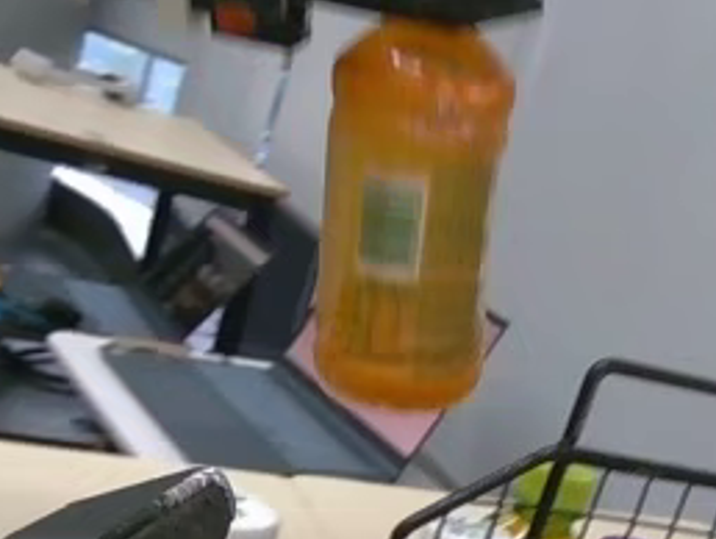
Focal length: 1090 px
Q1. The spot at column 367, row 382 closer than 200 mm to the lens?
A1. No.

Q2. The spot at column 184, row 532 and the spot at column 378, row 123: which of them is farther from the lens?
A2. spot at column 378, row 123

Q3. In this image, which is closer: the spot at column 331, row 512 or the spot at column 448, row 148?
A3. spot at column 448, row 148

Q4. From where this photo was taken, how far away is the spot at column 423, row 9? I need it in millimetres.
A4. 331

Q5. Please estimate how far the spot at column 423, row 9 lies from the spot at column 367, row 382. I need it in millimetres.
A5. 115

Q6. distance the spot at column 331, row 512 and the spot at column 448, row 148
I need it in millimetres.
A6. 421

